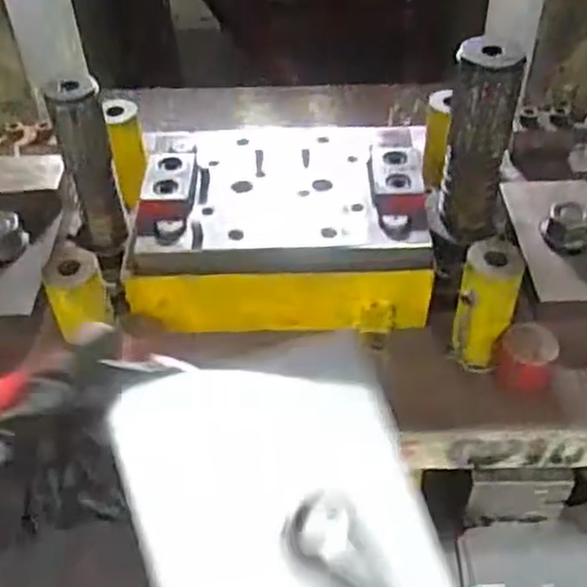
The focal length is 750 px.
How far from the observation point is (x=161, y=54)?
6.945 ft

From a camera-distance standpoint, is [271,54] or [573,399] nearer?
[573,399]

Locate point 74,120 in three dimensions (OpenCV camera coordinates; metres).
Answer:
(-0.159, -0.125, 0.540)

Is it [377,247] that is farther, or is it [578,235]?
[578,235]

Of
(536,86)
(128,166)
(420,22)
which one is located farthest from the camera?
(420,22)

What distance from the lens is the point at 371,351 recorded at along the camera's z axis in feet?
1.973

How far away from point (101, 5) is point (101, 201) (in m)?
1.531

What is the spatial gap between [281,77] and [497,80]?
207.1cm

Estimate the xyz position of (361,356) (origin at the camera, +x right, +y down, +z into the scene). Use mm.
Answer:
(55, 51, 604)

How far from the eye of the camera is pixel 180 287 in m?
0.577

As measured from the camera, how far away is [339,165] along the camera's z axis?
2.046 feet

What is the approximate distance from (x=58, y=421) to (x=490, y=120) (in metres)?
0.359

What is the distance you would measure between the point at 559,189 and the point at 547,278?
4.08 inches

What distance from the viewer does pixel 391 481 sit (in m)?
0.368

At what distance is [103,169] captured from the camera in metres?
0.586

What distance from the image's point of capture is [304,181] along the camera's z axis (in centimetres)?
61.2

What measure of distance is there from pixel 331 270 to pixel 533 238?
19.1cm

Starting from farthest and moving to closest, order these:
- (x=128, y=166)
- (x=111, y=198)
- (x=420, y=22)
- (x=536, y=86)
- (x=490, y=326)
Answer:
(x=420, y=22) > (x=536, y=86) > (x=128, y=166) > (x=111, y=198) > (x=490, y=326)

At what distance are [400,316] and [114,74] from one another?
168.6 centimetres

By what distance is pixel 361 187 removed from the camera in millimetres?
600

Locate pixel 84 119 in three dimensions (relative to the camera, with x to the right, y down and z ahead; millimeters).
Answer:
(-152, -127, 543)

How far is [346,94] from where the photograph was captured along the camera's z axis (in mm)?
1469

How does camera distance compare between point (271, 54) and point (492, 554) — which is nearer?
point (492, 554)
